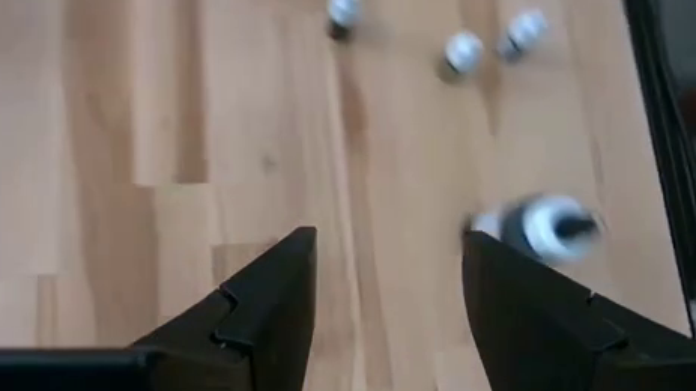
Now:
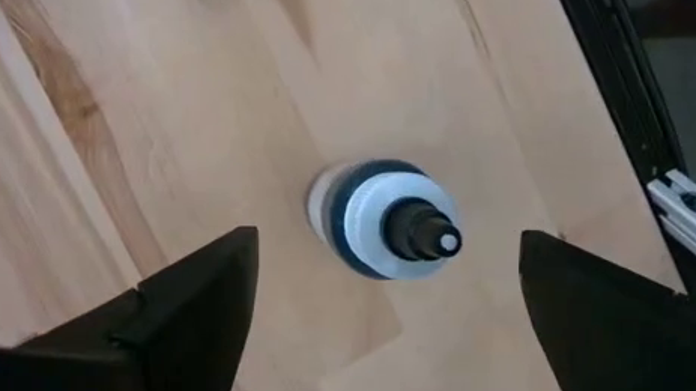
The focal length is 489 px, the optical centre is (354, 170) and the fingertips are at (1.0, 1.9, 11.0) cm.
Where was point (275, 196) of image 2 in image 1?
[445, 216]
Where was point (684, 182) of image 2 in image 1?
out of view
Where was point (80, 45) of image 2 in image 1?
[369, 93]
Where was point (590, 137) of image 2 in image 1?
[655, 254]
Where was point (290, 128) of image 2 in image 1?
[467, 178]
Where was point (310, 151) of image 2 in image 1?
[473, 195]
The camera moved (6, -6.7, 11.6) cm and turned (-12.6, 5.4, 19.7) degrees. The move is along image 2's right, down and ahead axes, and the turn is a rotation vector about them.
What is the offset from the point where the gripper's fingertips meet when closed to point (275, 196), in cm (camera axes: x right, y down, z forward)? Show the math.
Same point in image 1: (445, 216)
Lens distortion: small
Corrected for the turn = (445, 216) rotated by (12.6, -5.4, -19.7) degrees = (391, 85)
Shift in x = 391 - 275 = 116 px
Pixels from centre = 391 - 354 = 37 px
Depth = (focal length * move right - pixels from centre * move ahead) / shift = (489 * 6 - 37 * 11.6) / 116 = (2934 - 429.2) / 116 = 2504.8 / 116 = 21.6 cm
Right of the camera = (x - centre x) * depth / focal length = (275 - 354) * 21.6 / 489 = -3.5 cm
Down from the camera = (y - centre y) * depth / focal length = (196 - 170) * 21.6 / 489 = 1.1 cm
Offset = (right, down, depth) - fingertips = (-3.5, 1.1, 21.6) - (1.0, 1.9, 11.0) = (-4.5, -0.8, 10.6) cm
Between the fingers? no
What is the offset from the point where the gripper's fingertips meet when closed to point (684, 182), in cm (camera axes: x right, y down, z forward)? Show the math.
Same point in image 1: out of view, so can't triangulate
Depth ≈ 23.5 cm
Right of the camera ≈ 16.1 cm
Down from the camera ≈ 0.6 cm
Offset = (right, down, depth) - fingertips = (16.1, 0.6, 23.5) - (1.0, 1.9, 11.0) = (15.1, -1.3, 12.5) cm
Between the fingers? no
